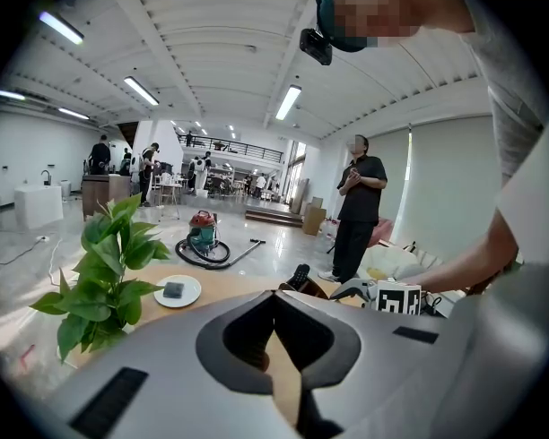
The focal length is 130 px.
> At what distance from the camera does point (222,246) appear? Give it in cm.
172.2cm.
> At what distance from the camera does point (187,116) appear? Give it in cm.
296.2cm.
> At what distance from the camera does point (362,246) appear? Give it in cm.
122.7cm.
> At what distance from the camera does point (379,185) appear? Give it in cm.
108.2cm.
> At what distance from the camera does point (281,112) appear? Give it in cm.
240.5cm.
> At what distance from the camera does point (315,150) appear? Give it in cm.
436.8cm.
